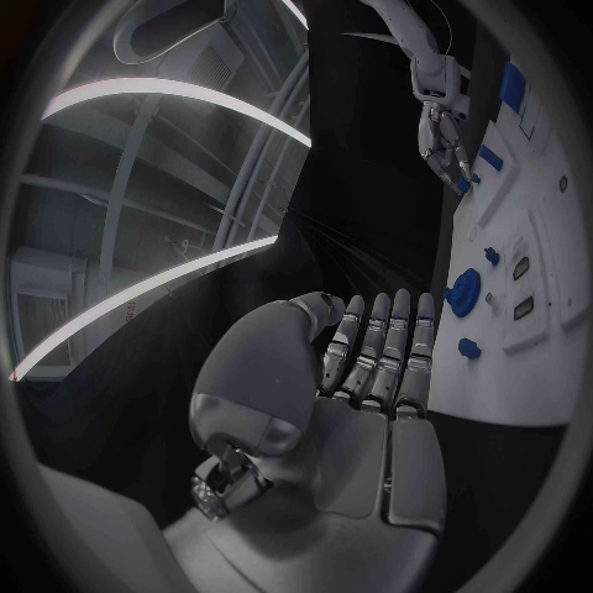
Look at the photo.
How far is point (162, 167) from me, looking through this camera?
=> Approximately 1.32 m
